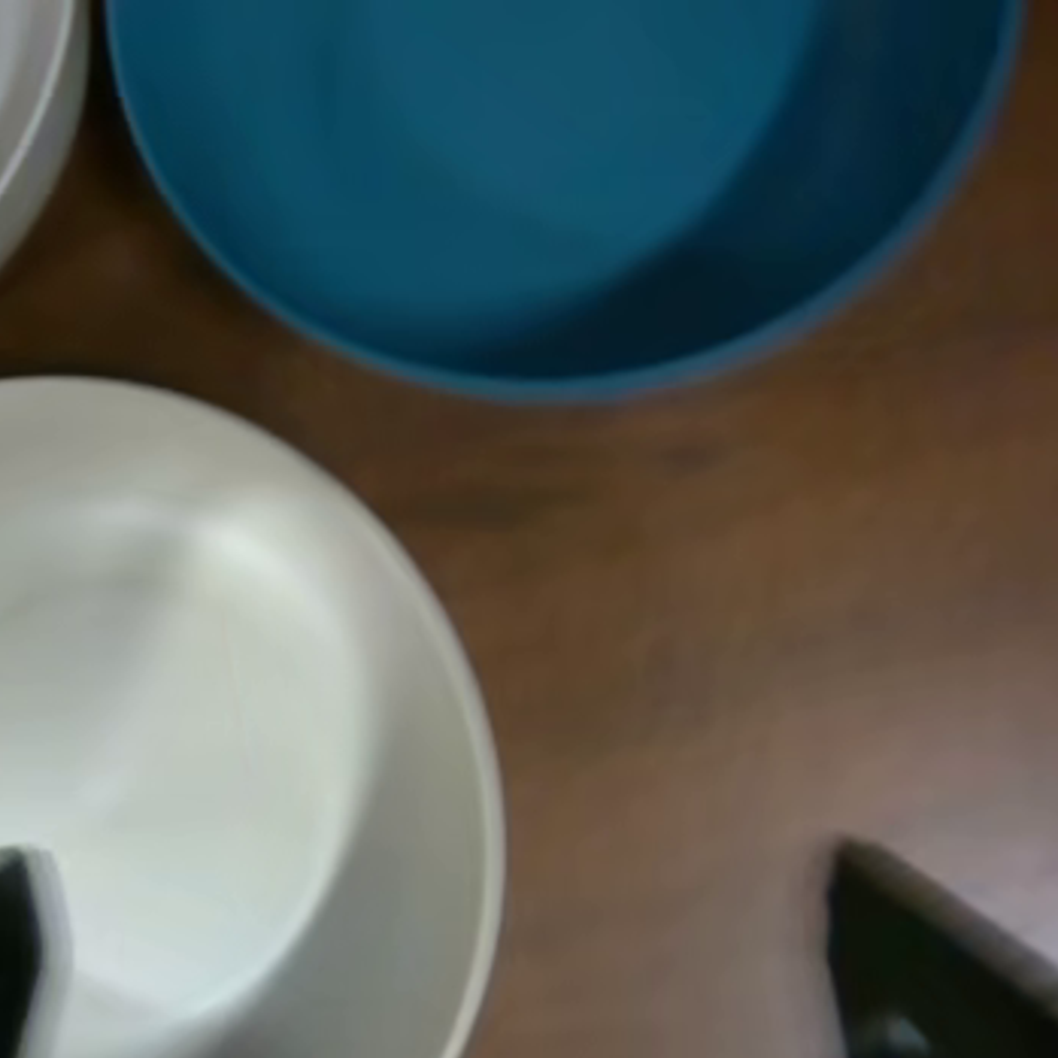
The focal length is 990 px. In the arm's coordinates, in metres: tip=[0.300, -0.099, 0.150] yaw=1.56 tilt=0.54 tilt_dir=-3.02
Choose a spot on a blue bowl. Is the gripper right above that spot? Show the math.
Blue bowl: pixel (553, 195)
Going straight down, the gripper lands at: (454, 754)
Gap right in the picture ≈ 0.025 m
Gap up in the picture ≈ 0.145 m
Picture right, in the arm's axes = (cos(yaw), sin(yaw)) = (cos(1.56), sin(1.56)) = (0.011, 1.000)
Picture up, in the arm's axes = (-sin(yaw), cos(yaw)) = (-1.000, 0.011)
Move = gap right × picture right + gap up × picture up = 0.025 × (0.011, 1.000) + 0.145 × (-1.000, 0.011) = (-0.145, 0.027) m
Target = tip + move = (0.300, -0.099) + (-0.145, 0.027) = (0.155, -0.072) m
Distance to move = √((-0.145)² + 0.027²) = 0.147 m
Lined up (within 0.02 m)? 0.147 ≥ 0.02, so no
